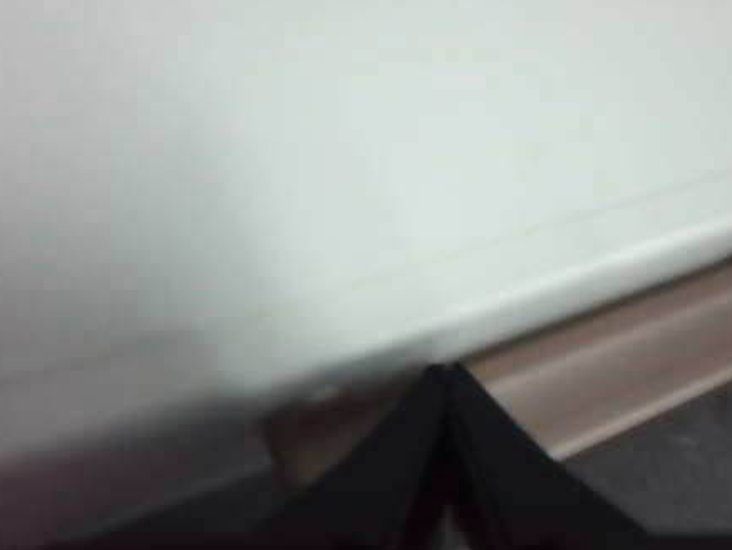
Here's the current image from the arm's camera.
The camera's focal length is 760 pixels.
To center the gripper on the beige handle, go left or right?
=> right
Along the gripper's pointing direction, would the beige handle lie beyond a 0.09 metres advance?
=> no
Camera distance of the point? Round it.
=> 0.12 metres
